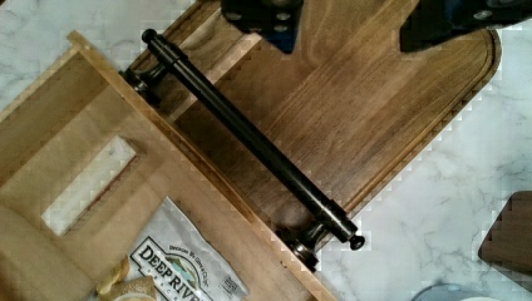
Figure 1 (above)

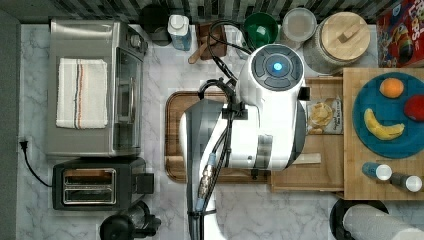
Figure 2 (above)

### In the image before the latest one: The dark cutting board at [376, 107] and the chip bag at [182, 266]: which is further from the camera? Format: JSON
{"value": "dark cutting board"}

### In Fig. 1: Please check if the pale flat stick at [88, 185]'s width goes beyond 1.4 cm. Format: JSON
{"value": true}

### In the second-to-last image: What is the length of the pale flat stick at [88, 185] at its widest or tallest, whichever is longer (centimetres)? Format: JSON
{"value_cm": 11.3}

